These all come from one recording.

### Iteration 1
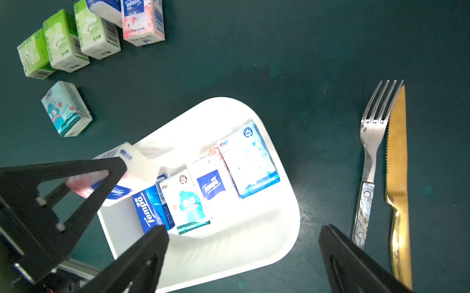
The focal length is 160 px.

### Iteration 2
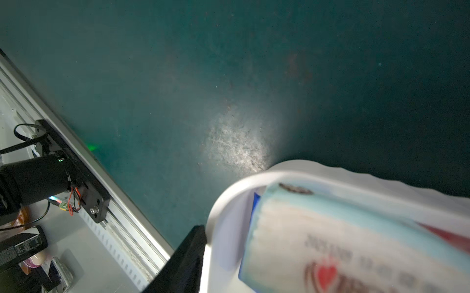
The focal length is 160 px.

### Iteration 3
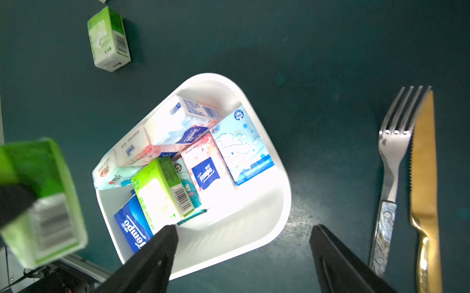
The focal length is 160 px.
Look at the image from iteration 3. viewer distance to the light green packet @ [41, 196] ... 3.6in.
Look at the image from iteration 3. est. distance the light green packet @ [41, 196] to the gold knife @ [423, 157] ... 11.8in.
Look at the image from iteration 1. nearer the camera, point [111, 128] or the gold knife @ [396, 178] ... The gold knife @ [396, 178].
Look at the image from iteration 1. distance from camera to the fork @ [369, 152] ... 7.5in.
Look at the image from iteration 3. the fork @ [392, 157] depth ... 6.6in.
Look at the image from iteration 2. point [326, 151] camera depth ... 4.9in.
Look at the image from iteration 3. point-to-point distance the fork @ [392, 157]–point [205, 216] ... 9.2in.
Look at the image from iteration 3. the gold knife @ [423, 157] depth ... 6.3in.
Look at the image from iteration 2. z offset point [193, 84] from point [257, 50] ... 1.1in.
